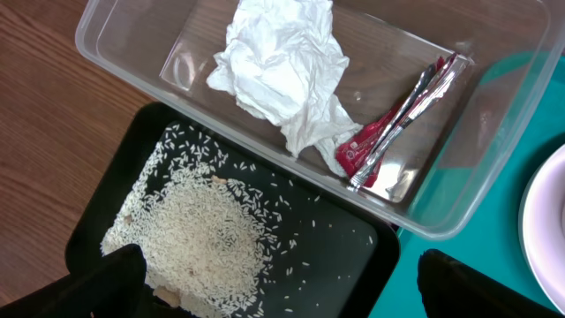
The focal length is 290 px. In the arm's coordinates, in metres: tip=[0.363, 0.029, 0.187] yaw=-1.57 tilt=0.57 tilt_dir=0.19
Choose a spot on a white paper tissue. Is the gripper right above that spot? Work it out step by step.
White paper tissue: pixel (283, 62)
Going straight down, the gripper lands at: (304, 213)
Gap right in the image ~ -0.018 m
Gap up in the image ~ 0.141 m
Image right, in the arm's axes = (cos(yaw), sin(yaw)) = (cos(-1.57), sin(-1.57)) = (0.001, -1.000)
Image up, in the arm's axes = (-sin(yaw), cos(yaw)) = (1.000, 0.001)
Move = gap right * image right + gap up * image up = -0.018 * (0.001, -1.000) + 0.141 * (1.000, 0.001) = (0.141, 0.018) m
Target = tip + move = (0.363, 0.029) + (0.141, 0.018) = (0.504, 0.047) m
Distance to move = sqrt(0.141**2 + 0.018**2) = 0.142 m
Lined up (within 0.02 m)? 0.142 >= 0.02, so no
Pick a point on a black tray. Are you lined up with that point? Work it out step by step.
Black tray: pixel (334, 247)
Going straight down, the gripper lands at: (304, 213)
Gap right in the image ~ 0.029 m
Gap up in the image ~ -0.033 m
Image right, in the arm's axes = (cos(yaw), sin(yaw)) = (cos(-1.57), sin(-1.57)) = (0.001, -1.000)
Image up, in the arm's axes = (-sin(yaw), cos(yaw)) = (1.000, 0.001)
Move = gap right * image right + gap up * image up = 0.029 * (0.001, -1.000) + (-0.033) * (1.000, 0.001) = (-0.033, -0.029) m
Target = tip + move = (0.363, 0.029) + (-0.033, -0.029) = (0.330, 0.000) m
Distance to move = sqrt((-0.033)**2 + (-0.029)**2) = 0.044 m
Lined up (within 0.02 m)? 0.044 >= 0.02, so no
